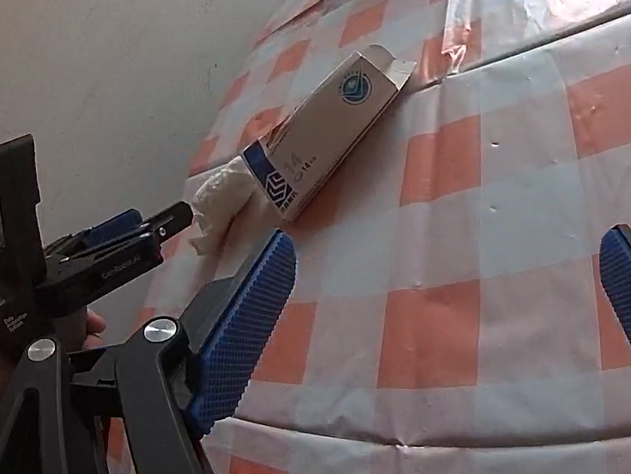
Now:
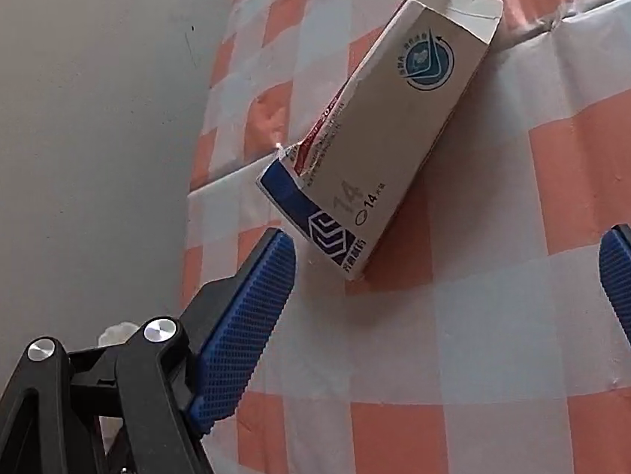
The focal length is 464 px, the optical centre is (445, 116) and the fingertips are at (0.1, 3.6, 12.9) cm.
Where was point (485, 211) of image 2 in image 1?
[373, 182]
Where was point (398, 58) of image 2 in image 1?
[339, 83]
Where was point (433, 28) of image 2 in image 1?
[362, 68]
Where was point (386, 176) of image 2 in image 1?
[318, 153]
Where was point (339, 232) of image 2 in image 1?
[283, 186]
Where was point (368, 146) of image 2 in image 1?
[311, 133]
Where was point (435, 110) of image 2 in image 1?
[356, 119]
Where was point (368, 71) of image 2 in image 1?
[320, 89]
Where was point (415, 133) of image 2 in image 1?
[342, 131]
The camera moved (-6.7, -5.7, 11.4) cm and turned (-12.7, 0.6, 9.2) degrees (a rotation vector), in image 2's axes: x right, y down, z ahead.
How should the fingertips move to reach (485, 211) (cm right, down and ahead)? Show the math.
Same point in image 1: (373, 182)
Lens distortion: small
Corrected for the turn = (373, 182) rotated by (12.7, -0.6, -9.2) degrees = (372, 90)
Shift in y = 90 − 211 = -121 px
Pixels from centre = 90 − 116 = -26 px
Depth = (focal length × move down − pixels from centre × move ahead) / shift = (464 × (-5.7) − (-26) × 11.4) / (-121) = (-2644.8 − (-296.4)) / (-121) = -2348.4 / (-121) = 19.4 cm
Right of the camera = (x − centre x) × depth / focal length = (485 − 445) × 19.4 / 464 = 1.7 cm
Down from the camera = (y − centre y) × depth / focal length = (211 − 116) × 19.4 / 464 = 4.0 cm
Offset = (right, down, depth) − fingertips = (1.7, 4.0, 19.4) − (0.1, 3.6, 12.9) = (1.6, 0.4, 6.5) cm
Between the fingers? no
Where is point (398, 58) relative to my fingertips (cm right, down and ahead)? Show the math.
Same point in image 1: (339, 83)
Lens distortion: small
Corrected for the turn = (339, 83) rotated by (12.7, -0.6, -9.2) degrees = (317, -5)
Shift in x = 317 − 398 = -81 px
Pixels from centre = 317 − 445 = -128 px
Depth = (focal length × move right − pixels from centre × move ahead) / shift = (464 × (-6.7) − (-128) × 11.4) / (-81) = (-3108.8 − (-1459.2)) / (-81) = -1649.6 / (-81) = 20.4 cm
Right of the camera = (x − centre x) × depth / focal length = (398 − 445) × 20.4 / 464 = -2.1 cm
Down from the camera = (y − centre y) × depth / focal length = (58 − 116) × 20.4 / 464 = -2.5 cm
Offset = (right, down, depth) − fingertips = (-2.1, -2.5, 20.4) − (0.1, 3.6, 12.9) = (-2.2, -6.1, 7.5) cm
Between the fingers? no
